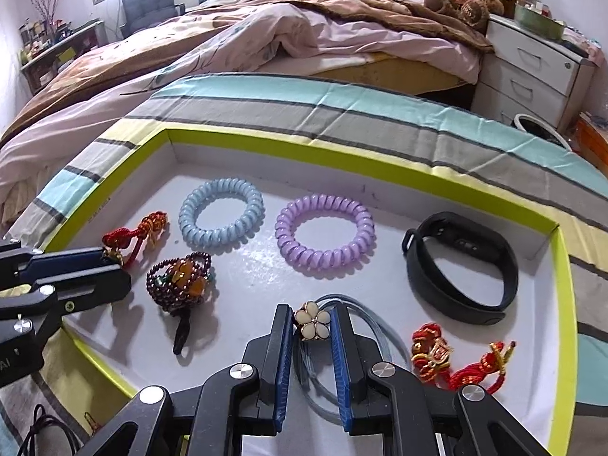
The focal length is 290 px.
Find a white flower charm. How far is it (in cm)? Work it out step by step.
Location: (312, 322)
Edges: (311, 301), (314, 339)
Size in the image = sqrt((314 - 311)**2 + (339 - 301)**2) = 38 px
Actual size ~ 1.6 cm
Depth = focal length * actual size / size in the image = 290 * 1.6 / 38 = 12.2 cm
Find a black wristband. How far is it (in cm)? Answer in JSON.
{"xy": [452, 229], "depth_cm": 14.1}
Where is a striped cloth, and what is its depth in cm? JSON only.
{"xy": [430, 140], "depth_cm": 21.8}
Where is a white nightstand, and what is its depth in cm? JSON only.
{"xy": [531, 75], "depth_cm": 68.2}
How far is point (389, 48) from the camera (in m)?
0.710
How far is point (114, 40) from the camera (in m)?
1.595
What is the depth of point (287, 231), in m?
0.155
